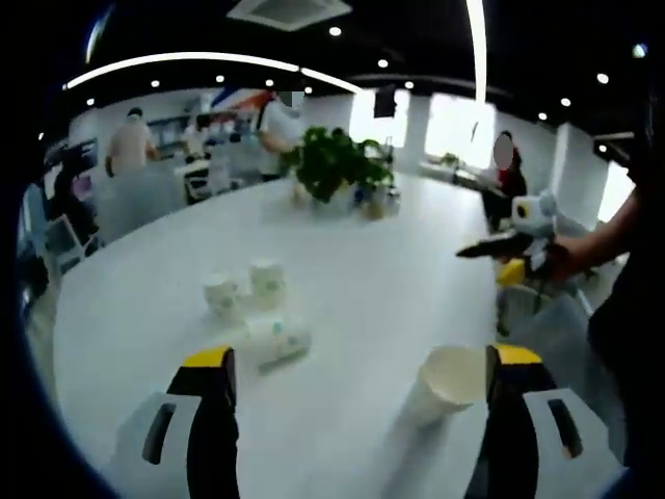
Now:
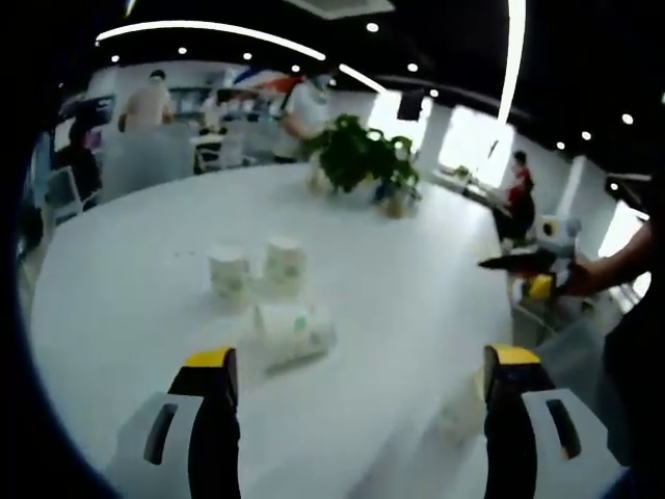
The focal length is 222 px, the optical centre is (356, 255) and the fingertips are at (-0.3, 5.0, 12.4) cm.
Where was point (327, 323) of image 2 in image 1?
[302, 327]
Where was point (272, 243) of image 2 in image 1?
[253, 264]
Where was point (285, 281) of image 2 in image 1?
[267, 294]
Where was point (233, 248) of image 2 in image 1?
[223, 273]
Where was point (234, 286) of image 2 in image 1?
[226, 304]
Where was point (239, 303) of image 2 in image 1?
[231, 318]
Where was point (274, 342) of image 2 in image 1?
[259, 346]
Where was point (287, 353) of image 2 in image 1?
[269, 355]
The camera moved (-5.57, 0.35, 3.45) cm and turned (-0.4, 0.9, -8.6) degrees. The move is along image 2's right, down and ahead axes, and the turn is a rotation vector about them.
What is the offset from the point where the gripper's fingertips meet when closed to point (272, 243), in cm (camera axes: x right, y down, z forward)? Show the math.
Same point in image 1: (253, 264)
Lens distortion: too large to triangulate
Depth ~ 28.7 cm
Right of the camera ~ -11.4 cm
Down from the camera ~ -1.6 cm
Offset = (right, down, depth) - fingertips = (-11.4, -1.6, 28.7) - (-0.3, 5.0, 12.4) = (-11.1, -6.6, 16.3) cm
Is that point where the fingertips would close? no
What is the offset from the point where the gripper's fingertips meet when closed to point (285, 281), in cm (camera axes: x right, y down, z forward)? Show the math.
Same point in image 1: (267, 294)
Lens distortion: too large to triangulate
Depth ~ 30.1 cm
Right of the camera ~ -10.0 cm
Down from the camera ~ 3.6 cm
Offset = (right, down, depth) - fingertips = (-10.0, 3.6, 30.1) - (-0.3, 5.0, 12.4) = (-9.7, -1.4, 17.7) cm
Is that point where the fingertips would close? no
